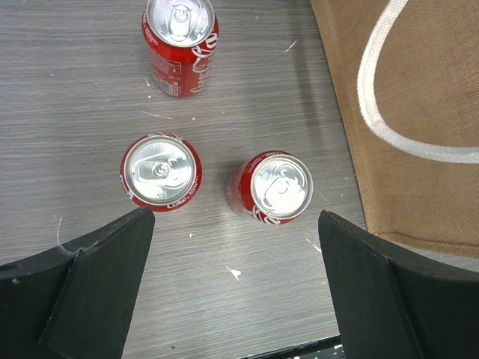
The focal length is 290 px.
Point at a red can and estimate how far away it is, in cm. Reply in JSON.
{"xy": [180, 29], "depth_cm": 23.3}
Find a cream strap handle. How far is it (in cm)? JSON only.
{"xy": [454, 155], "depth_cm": 20.1}
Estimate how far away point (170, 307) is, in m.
0.328
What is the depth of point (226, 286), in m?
0.342
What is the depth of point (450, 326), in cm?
6.0
